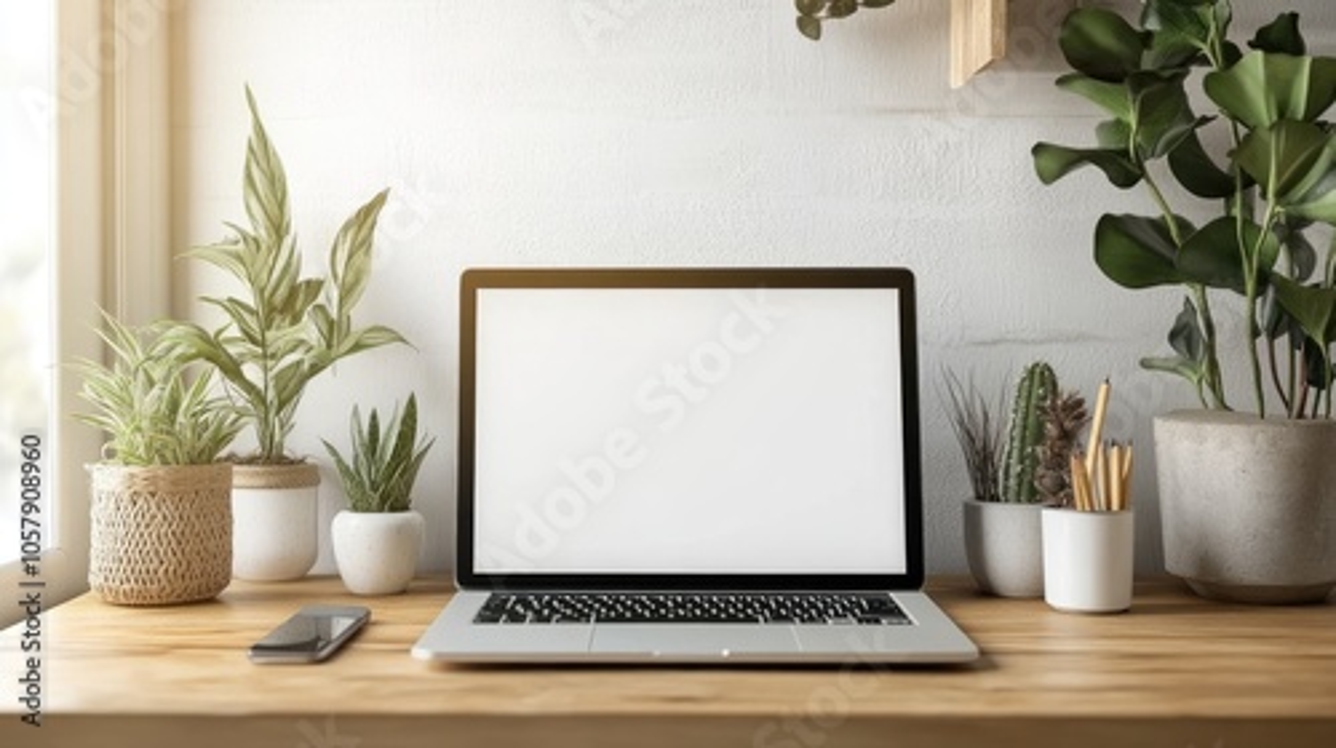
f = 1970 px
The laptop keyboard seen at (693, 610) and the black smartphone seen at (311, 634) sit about 26cm from each other.
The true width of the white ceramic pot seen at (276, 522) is 6cm.
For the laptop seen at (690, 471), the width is 34cm.
